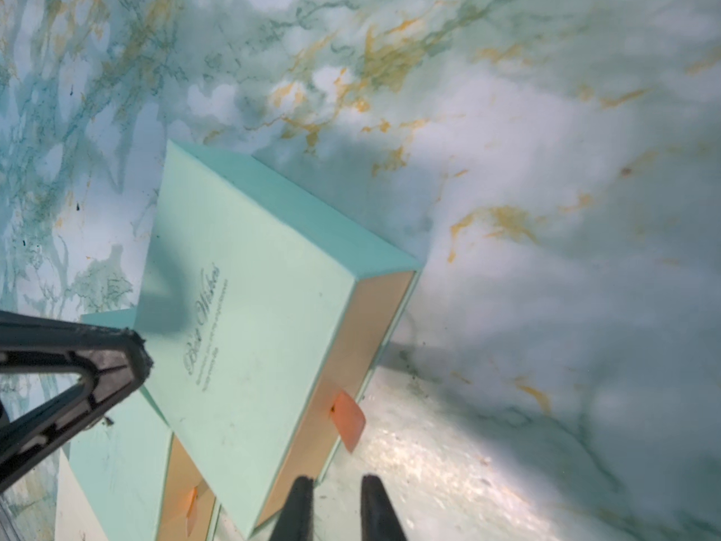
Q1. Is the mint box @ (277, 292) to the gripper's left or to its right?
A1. Left, as far as I can tell.

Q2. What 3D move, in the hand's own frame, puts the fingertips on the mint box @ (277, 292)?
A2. Move the gripper 14 mm left, 41 mm up and 28 mm forward.

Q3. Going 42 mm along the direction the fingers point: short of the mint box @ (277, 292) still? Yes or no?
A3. no

